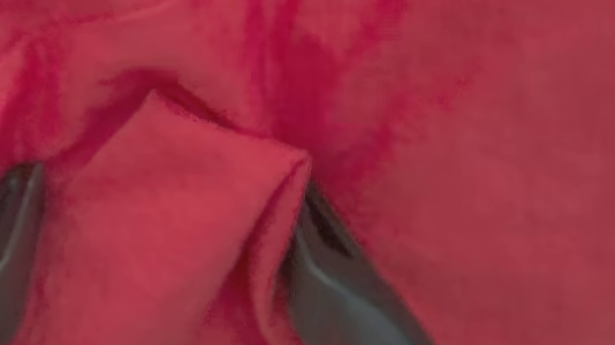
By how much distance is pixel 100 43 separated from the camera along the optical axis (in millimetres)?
85

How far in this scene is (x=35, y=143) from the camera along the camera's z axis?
90 millimetres

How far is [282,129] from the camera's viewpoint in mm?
98

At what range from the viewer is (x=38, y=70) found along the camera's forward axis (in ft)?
0.28

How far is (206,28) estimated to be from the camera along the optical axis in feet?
0.29
